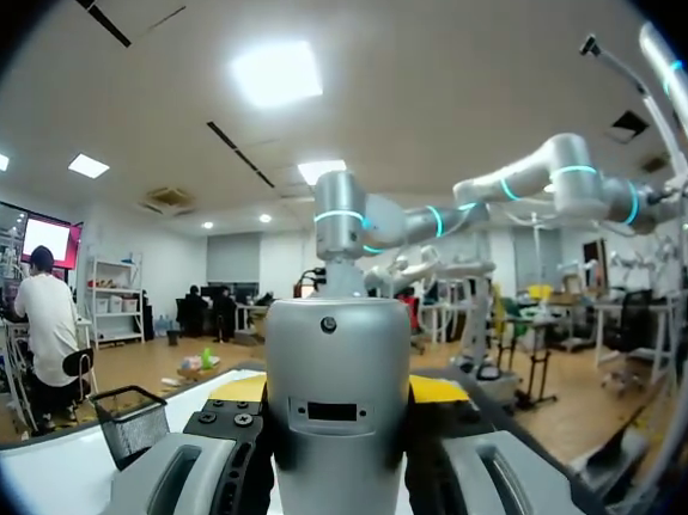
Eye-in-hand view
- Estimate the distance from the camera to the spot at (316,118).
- I'd say 2.20 meters.
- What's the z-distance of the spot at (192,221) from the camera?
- Looks like 4.59 meters.
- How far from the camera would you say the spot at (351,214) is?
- It's 0.49 meters away.
